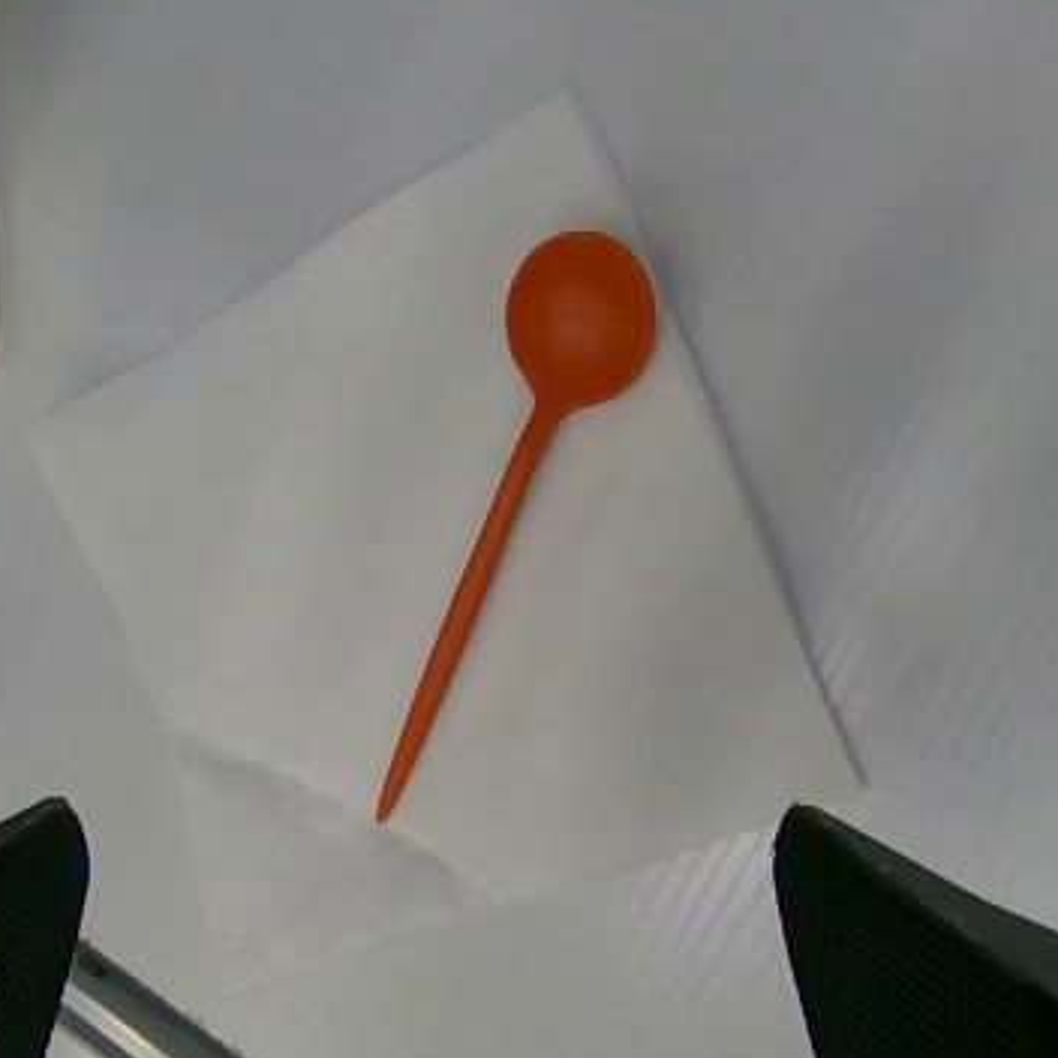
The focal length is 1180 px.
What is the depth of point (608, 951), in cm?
33.4
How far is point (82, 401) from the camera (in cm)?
38.8
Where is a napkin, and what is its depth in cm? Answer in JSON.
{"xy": [275, 491], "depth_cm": 36.0}
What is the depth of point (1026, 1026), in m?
0.09
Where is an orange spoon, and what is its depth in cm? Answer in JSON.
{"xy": [581, 311], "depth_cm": 29.4}
